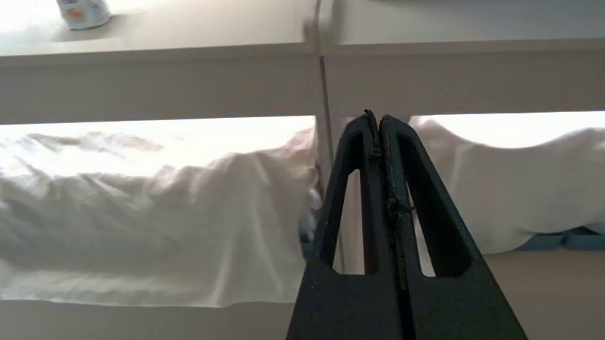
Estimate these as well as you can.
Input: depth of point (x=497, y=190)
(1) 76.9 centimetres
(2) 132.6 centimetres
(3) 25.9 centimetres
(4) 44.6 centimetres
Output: (1)
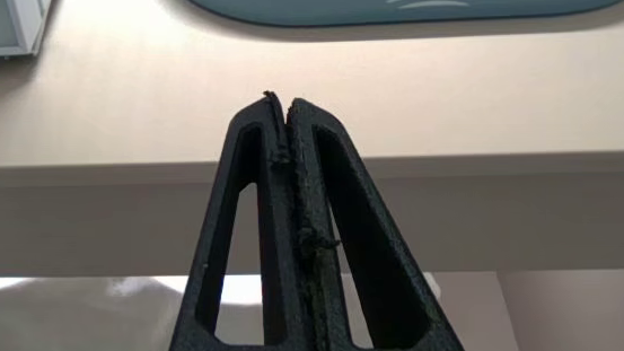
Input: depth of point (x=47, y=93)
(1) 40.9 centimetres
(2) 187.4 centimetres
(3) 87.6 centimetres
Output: (1)
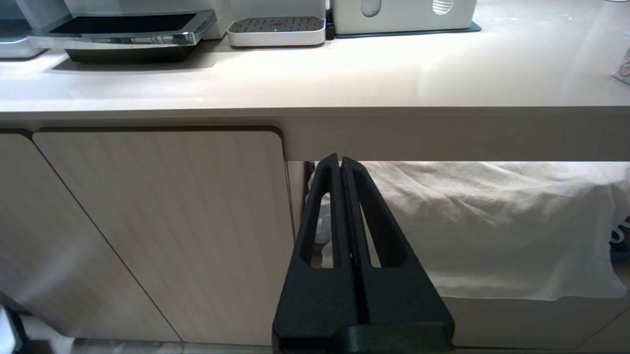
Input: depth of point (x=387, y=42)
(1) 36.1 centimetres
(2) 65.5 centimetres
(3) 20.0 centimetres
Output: (2)
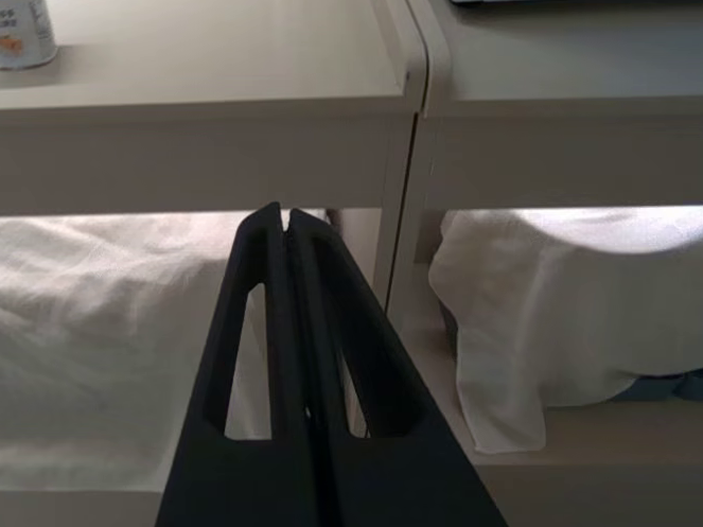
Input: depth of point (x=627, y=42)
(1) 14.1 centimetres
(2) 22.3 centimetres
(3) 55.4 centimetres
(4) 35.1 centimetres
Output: (3)
